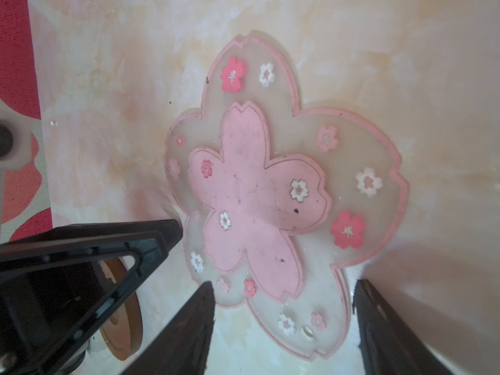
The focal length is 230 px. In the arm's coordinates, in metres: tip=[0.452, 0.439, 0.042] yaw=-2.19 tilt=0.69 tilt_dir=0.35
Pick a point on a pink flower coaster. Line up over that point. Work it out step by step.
Pink flower coaster: at (289, 216)
Spot straight below the gripper: (305, 269)
Gap right in the image ≈ -0.010 m
Gap up in the image ≈ 0.024 m
Image right, in the arm's axes = (cos(yaw), sin(yaw)) = (cos(-2.19), sin(-2.19)) = (-0.580, -0.814)
Image up, in the arm's axes = (-sin(yaw), cos(yaw)) = (0.814, -0.580)
Move = gap right × image right + gap up × image up = -0.010 × (-0.580, -0.814) + 0.024 × (0.814, -0.580) = (0.025, -0.006) m
Goal = tip + move = (0.452, 0.439) + (0.025, -0.006) = (0.477, 0.433) m
Length of the move = √(0.025² + (-0.006)²) = 0.026 m
Lined up before the move (within 0.02 m)? 0.026 ≥ 0.02, so no
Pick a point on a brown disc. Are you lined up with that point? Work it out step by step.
Brown disc: at (121, 330)
Spot straight below the gripper: (305, 269)
Gap right in the image ≈ -0.217 m
Gap up in the image ≈ -0.129 m
Image right, in the arm's axes = (cos(yaw), sin(yaw)) = (cos(-2.19), sin(-2.19)) = (-0.580, -0.814)
Image up, in the arm's axes = (-sin(yaw), cos(yaw)) = (0.814, -0.580)
Move = gap right × image right + gap up × image up = -0.217 × (-0.580, -0.814) + (-0.129) × (0.814, -0.580) = (0.021, 0.251) m
Goal = tip + move = (0.452, 0.439) + (0.021, 0.251) = (0.473, 0.690) m
Length of the move = √(0.021² + 0.251²) = 0.252 m
Lined up (within 0.02 m)? 0.252 ≥ 0.02, so no
